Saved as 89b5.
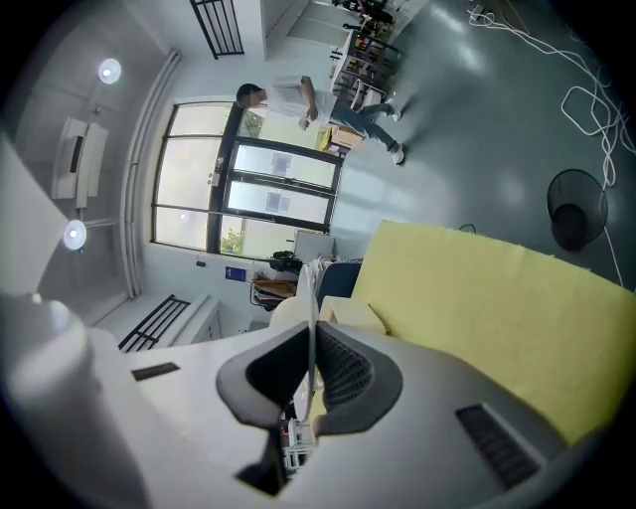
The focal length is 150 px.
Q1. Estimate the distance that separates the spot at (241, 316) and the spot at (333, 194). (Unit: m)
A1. 3.75m.

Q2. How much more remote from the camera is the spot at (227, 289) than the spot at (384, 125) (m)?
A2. 1.59m.

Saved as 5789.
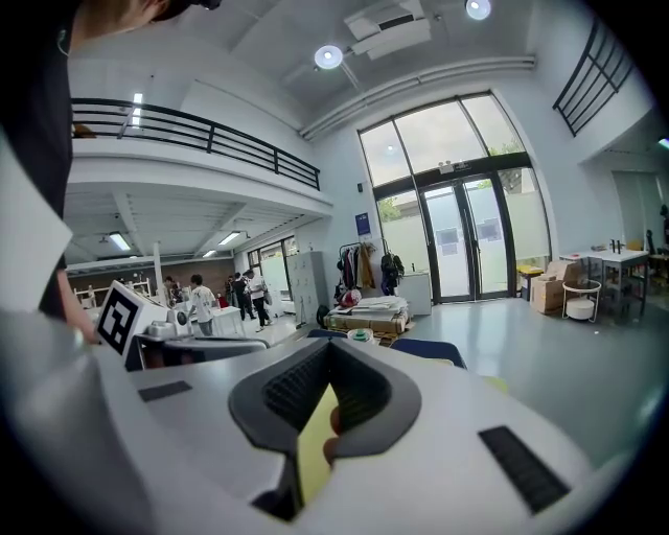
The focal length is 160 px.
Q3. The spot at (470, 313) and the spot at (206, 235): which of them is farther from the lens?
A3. The spot at (206, 235).

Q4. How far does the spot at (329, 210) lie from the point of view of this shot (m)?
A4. 3.85m.

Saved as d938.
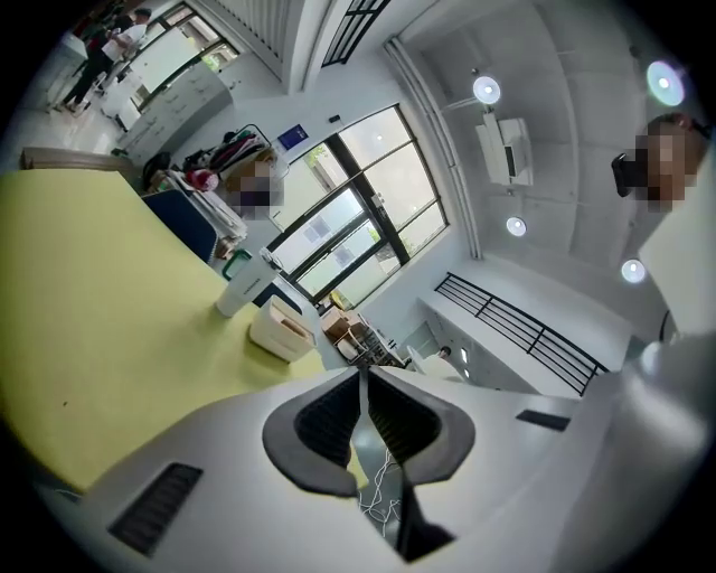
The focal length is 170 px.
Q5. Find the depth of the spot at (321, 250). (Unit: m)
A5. 3.67m.

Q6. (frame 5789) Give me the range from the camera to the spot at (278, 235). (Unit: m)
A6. 5.20m.

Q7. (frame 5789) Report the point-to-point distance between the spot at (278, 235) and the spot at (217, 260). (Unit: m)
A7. 3.23m.

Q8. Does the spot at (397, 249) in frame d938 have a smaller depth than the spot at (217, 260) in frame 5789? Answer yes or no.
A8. Yes.

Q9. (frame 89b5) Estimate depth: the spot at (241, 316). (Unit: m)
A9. 3.43m.

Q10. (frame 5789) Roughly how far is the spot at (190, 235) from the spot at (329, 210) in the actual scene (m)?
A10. 3.94m.

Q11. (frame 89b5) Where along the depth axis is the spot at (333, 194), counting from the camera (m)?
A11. 3.31m.

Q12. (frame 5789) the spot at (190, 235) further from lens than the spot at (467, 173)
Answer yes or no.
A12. Yes.

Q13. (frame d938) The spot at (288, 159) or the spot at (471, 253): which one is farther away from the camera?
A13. The spot at (471, 253).

